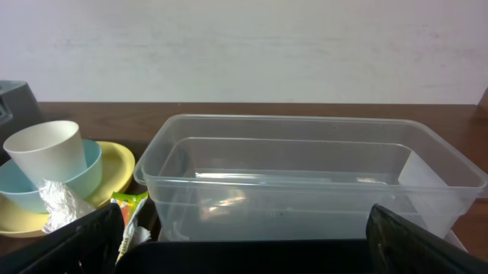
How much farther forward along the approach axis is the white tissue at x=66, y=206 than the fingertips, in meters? 0.122m in the pointing direction.
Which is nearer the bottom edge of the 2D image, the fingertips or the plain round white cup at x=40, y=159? The fingertips are closer to the bottom edge than the plain round white cup at x=40, y=159.
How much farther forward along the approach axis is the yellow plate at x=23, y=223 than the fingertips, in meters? 0.148m in the pointing direction.
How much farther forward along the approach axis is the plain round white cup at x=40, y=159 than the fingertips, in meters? 0.170m in the pointing direction.
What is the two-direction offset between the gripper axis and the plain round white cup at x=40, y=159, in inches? Go 9.1in to the left and 2.7in down.
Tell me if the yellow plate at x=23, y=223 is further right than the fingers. no
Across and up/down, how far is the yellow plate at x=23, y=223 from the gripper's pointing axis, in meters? Shift 0.260m to the left and 0.144m down.
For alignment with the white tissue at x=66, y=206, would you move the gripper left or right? That's left.
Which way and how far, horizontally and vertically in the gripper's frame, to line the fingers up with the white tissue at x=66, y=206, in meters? Move the gripper 0.177m to the left and 0.097m down.
